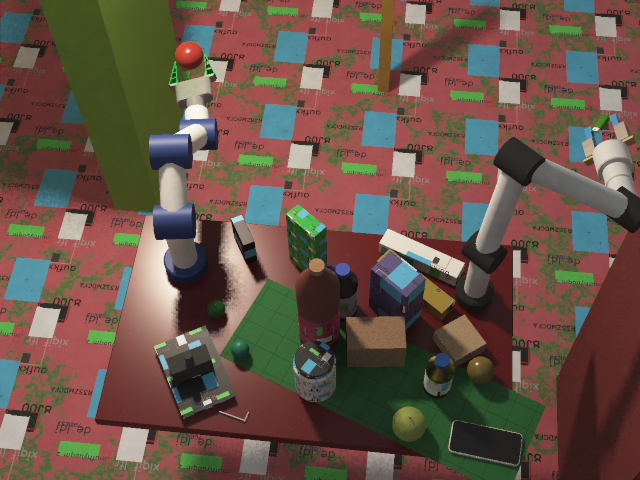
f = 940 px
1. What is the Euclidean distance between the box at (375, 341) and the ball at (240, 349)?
0.29m
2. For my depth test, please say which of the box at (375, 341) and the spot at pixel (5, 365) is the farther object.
The spot at pixel (5, 365)
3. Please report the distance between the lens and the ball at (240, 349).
1.99m
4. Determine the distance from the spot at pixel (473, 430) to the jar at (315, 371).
0.35m
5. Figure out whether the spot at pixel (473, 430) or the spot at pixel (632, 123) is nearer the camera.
The spot at pixel (473, 430)
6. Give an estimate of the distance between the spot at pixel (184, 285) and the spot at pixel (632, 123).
1.87m
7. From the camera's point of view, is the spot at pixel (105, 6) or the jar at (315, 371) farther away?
The spot at pixel (105, 6)
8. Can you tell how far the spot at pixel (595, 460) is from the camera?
2.20m
